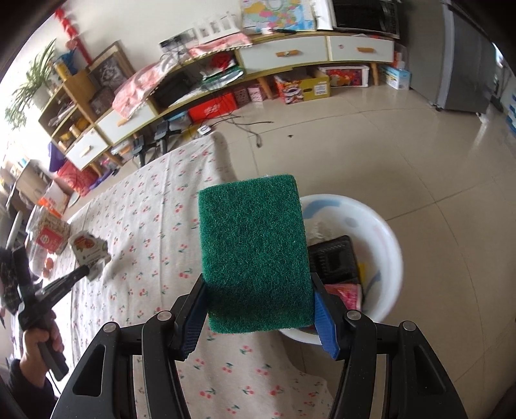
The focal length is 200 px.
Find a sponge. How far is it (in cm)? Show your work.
Location: (253, 240)
Edges: (202, 262), (306, 248)
Apparent size = √((306 - 202)² + (262 - 248)²) = 105 px
Real size ≈ 5.5 cm
Distance from the camera = focal length · real size / apparent size = 200 · 5.5 / 105 = 10.5 cm
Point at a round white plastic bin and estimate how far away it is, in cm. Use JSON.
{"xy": [377, 249], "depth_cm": 24.1}
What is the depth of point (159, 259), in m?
0.255
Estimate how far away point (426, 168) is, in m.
0.556
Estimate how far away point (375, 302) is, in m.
0.211
